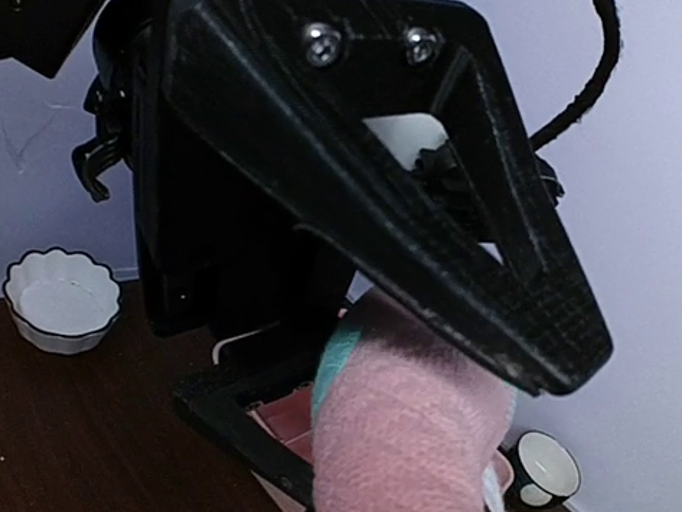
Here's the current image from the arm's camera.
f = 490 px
Q1. Of the spot at pixel [463, 166] and the spot at pixel [280, 388], which lies nearer to the camera? Reply in plain English.
A1. In the depth comparison of the spot at pixel [463, 166] and the spot at pixel [280, 388], the closer one is the spot at pixel [463, 166].

Q2. From the spot at pixel [189, 400], how far is the spot at pixel [377, 394]? Reply in plain English.
A2. The distance from the spot at pixel [189, 400] to the spot at pixel [377, 394] is 8 cm.

Q3. What is the distance between the spot at pixel [463, 166] and the spot at pixel [613, 271], measured point to point? Reply in plain English.
A3. As the crow flies, the spot at pixel [463, 166] to the spot at pixel [613, 271] is 60 cm.

Q4. How far apart, point to point, are the spot at pixel [486, 150] and the spot at pixel [242, 437]? Reply in plain English.
A4. Measured in 3D, the distance from the spot at pixel [486, 150] to the spot at pixel [242, 437] is 11 cm.

Q5. Is the spot at pixel [613, 271] set back farther from the camera than the spot at pixel [189, 400]? Write 1 for yes and 0 for no.
A5. 1

